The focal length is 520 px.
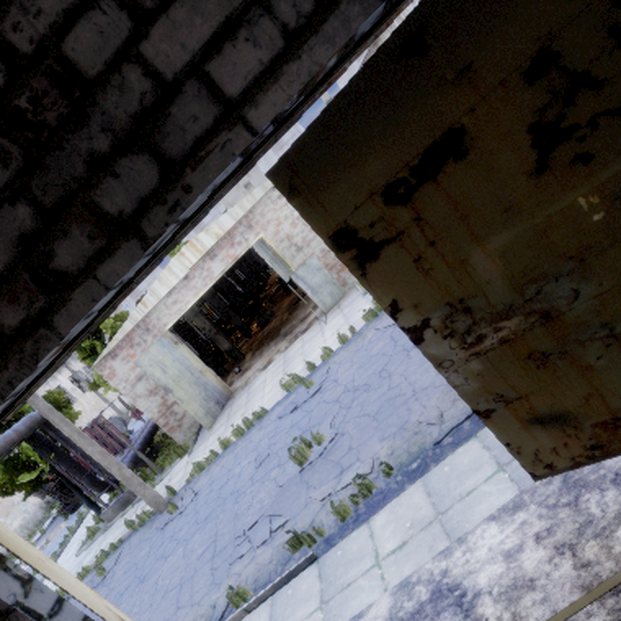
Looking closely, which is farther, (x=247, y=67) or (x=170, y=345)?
(x=170, y=345)

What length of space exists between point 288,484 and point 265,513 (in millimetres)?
760

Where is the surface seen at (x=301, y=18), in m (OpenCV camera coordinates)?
(-0.04, -1.31, 2.67)

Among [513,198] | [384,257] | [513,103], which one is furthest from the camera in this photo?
[384,257]

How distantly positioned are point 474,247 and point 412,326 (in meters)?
0.88

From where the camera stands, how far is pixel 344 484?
8704 mm

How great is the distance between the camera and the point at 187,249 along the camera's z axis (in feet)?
69.6

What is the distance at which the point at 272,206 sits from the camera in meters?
21.3

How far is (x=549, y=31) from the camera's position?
336 centimetres

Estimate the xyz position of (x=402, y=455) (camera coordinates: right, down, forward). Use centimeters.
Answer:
(149, 236, 815)

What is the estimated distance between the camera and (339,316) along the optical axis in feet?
64.1

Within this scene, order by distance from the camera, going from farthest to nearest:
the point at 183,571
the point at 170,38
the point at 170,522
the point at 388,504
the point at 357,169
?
the point at 170,522
the point at 183,571
the point at 388,504
the point at 357,169
the point at 170,38

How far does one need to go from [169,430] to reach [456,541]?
62.6ft

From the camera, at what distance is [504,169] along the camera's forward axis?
378cm

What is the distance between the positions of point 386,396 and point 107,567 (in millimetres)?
11667

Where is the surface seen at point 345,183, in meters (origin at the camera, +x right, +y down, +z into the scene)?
(0.27, -0.93, 4.23)

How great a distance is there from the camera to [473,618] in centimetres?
434

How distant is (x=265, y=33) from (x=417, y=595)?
17.3 feet

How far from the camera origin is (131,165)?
2.75 meters

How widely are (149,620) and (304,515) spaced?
456 cm

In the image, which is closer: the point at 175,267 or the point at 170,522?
the point at 170,522

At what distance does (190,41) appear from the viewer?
2668 mm

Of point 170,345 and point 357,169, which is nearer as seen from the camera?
point 357,169
